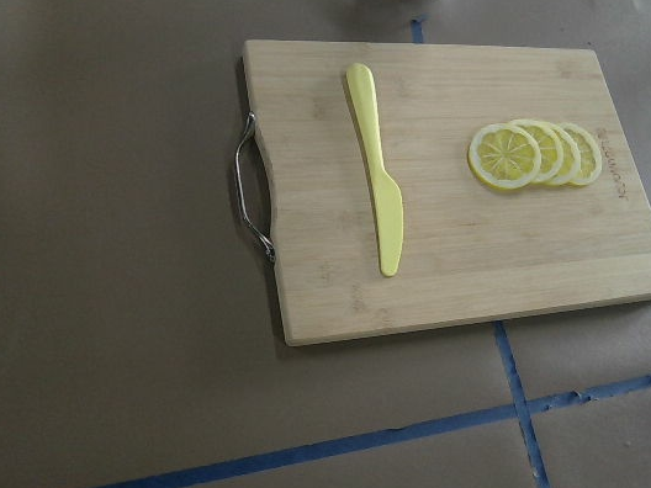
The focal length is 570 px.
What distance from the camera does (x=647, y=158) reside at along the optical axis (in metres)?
0.529

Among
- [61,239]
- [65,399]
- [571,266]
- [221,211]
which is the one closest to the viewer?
[65,399]

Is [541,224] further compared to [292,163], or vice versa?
[541,224]

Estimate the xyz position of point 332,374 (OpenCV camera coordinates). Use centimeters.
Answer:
(0.5, 8.9, 39.1)

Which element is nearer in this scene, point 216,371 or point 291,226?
point 216,371

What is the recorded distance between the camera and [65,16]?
0.442 metres

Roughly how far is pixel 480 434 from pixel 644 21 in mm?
473

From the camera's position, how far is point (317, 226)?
0.412 m

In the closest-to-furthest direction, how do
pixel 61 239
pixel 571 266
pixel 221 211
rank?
pixel 61 239, pixel 221 211, pixel 571 266

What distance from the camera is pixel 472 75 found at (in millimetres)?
496

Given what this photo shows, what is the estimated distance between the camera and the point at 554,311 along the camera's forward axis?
1.430 ft

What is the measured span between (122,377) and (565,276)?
331mm

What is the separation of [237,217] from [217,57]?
0.137 meters

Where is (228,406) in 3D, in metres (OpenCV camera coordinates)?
(-0.062, 0.105, 0.369)

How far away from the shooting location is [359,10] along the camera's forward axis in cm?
51.0

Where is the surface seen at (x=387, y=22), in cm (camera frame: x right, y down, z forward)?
(5.5, -19.6, 51.3)

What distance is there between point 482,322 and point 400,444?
11.3 centimetres

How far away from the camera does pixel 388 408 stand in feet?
1.284

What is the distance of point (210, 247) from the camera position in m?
0.403

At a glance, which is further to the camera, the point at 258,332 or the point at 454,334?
the point at 454,334

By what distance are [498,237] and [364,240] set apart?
110 mm

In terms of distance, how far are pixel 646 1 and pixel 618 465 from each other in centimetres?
48.2

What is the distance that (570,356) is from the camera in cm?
43.7
